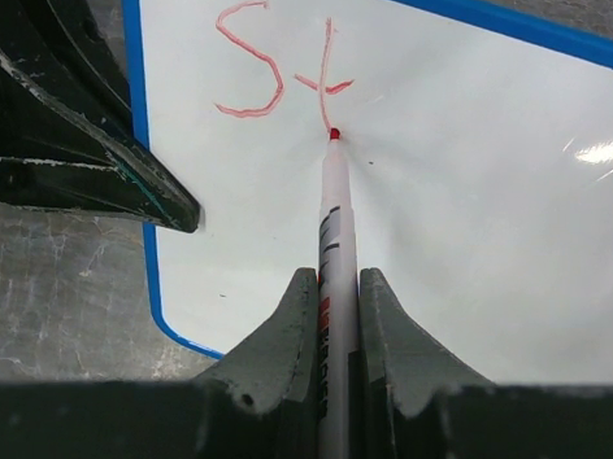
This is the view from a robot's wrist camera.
true distance the point at (18, 318) to the point at (329, 210)	26 cm
true distance the point at (466, 129) to the point at (546, 266)	6 cm
true distance the point at (203, 224) to the point at (452, 217)	10 cm
the point at (18, 318) depth	34 cm
camera-to-point at (203, 224) distance	23 cm
distance from camera to the point at (329, 210)	16 cm
the point at (546, 266) distance from lens	20 cm
